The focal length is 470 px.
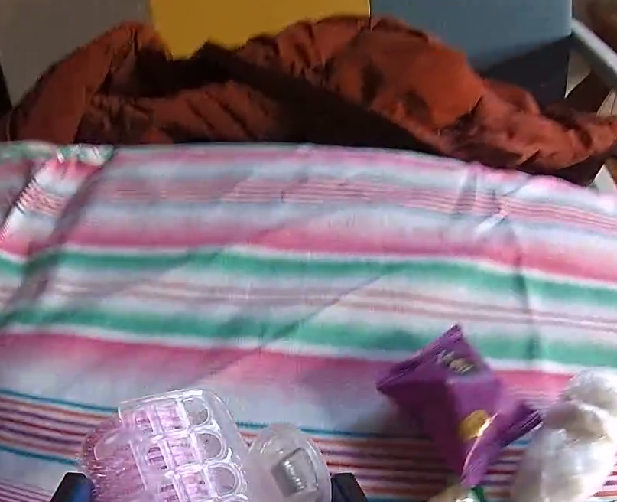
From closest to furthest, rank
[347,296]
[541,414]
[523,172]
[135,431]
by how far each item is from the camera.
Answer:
[135,431]
[541,414]
[347,296]
[523,172]

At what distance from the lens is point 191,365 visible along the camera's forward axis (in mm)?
220

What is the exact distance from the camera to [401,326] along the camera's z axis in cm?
23.9

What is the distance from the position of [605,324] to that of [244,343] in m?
0.216

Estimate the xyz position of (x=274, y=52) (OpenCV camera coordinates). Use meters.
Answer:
(-0.024, -0.200, 0.442)

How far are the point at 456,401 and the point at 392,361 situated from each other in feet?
0.160

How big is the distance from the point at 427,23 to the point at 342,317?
2.257 ft

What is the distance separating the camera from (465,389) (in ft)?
0.601

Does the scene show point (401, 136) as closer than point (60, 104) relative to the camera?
Yes

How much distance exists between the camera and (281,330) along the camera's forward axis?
23.5cm

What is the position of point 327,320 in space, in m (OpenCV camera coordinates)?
(0.010, 0.035, 0.241)

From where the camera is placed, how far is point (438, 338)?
218 mm

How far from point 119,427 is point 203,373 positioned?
0.375ft

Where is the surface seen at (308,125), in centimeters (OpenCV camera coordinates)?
(0.3, -11.4, 42.0)

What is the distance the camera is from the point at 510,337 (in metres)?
0.236

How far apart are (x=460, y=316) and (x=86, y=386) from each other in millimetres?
200

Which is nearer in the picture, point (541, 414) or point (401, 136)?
point (541, 414)

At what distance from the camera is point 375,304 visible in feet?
0.815

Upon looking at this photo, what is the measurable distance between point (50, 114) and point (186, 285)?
34.7cm

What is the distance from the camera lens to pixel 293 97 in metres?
0.423

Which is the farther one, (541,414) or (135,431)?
(541,414)

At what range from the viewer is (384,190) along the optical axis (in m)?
0.317

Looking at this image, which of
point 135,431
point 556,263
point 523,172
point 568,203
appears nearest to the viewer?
point 135,431
